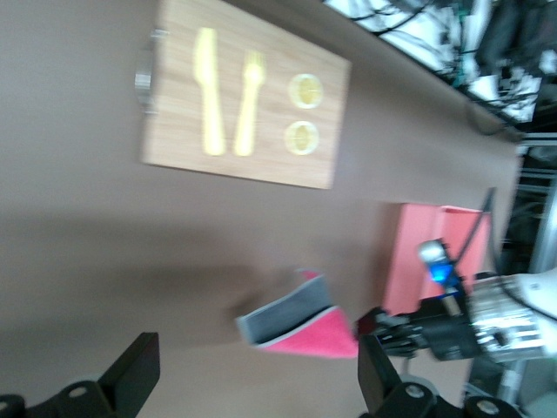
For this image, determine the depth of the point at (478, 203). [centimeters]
103.8 cm

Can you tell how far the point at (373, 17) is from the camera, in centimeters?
64.5 cm

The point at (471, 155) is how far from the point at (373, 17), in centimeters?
52.9 cm

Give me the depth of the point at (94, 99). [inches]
16.4 in

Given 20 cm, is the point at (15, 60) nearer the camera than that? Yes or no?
no

